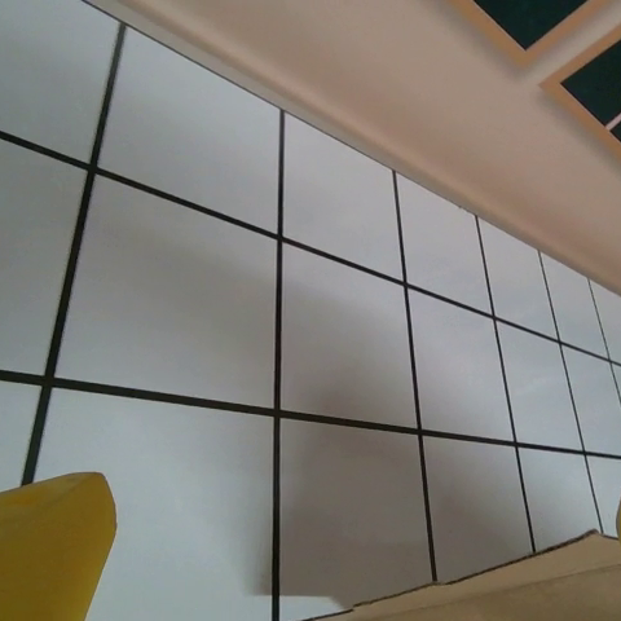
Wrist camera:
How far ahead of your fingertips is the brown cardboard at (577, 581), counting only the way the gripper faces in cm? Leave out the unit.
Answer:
4.1
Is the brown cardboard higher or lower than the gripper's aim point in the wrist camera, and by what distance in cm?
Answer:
8.0 down
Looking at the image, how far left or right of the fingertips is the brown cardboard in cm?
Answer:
7.0 to the right
